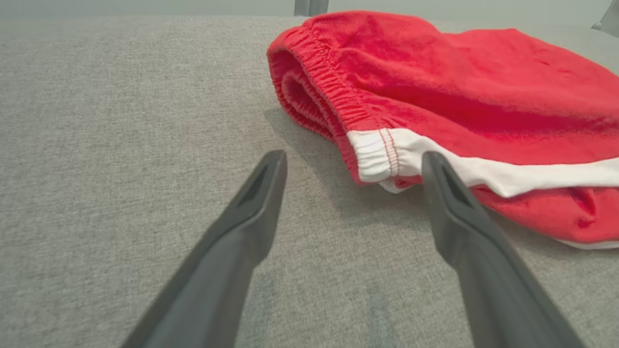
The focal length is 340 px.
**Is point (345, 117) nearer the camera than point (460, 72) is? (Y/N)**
Y

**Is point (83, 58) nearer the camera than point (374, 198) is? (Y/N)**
N

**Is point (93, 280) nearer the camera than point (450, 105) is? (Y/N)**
Y

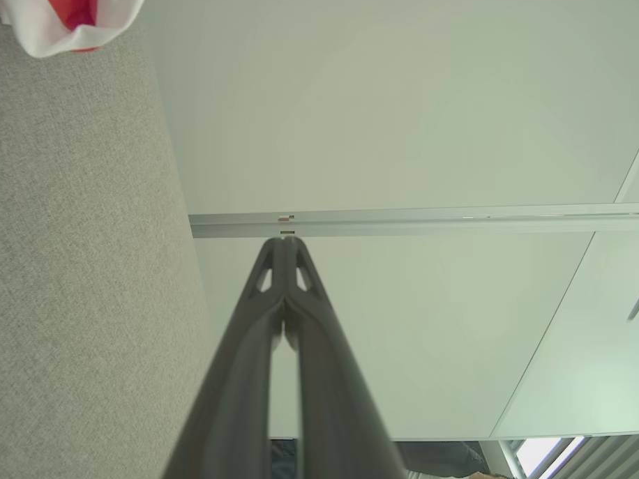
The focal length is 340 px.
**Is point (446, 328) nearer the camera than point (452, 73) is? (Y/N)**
N

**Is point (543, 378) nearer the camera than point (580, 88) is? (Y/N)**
N

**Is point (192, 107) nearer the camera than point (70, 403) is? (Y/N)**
N

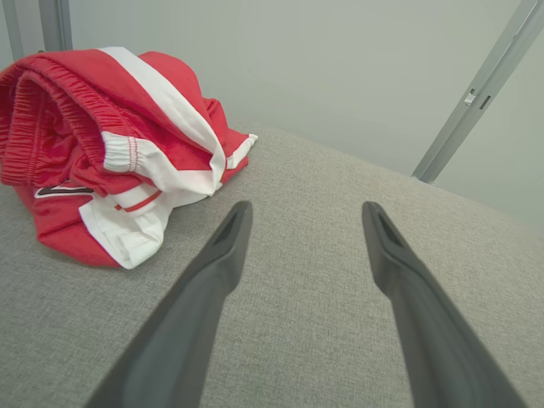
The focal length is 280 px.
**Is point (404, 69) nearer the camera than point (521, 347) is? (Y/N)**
N

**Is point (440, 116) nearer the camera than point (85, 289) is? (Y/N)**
N

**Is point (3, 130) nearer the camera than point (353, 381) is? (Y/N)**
N

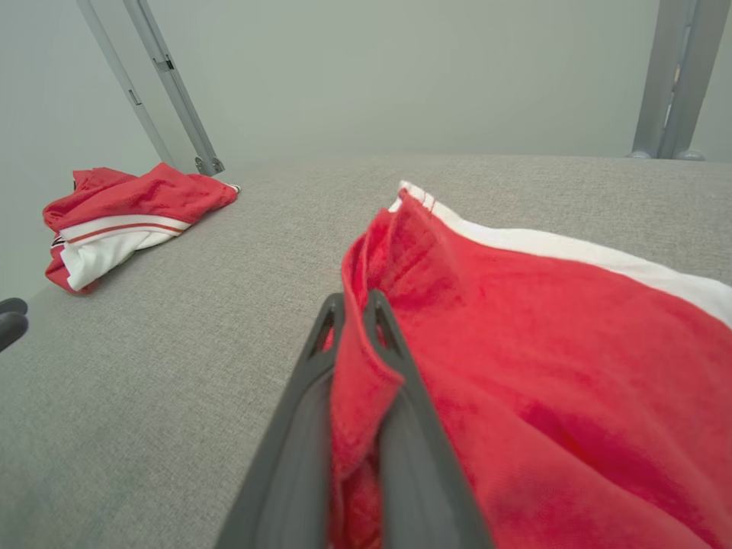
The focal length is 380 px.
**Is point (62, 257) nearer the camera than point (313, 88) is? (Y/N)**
Y

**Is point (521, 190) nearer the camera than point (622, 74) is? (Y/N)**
Y

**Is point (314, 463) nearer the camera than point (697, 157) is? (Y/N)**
Y

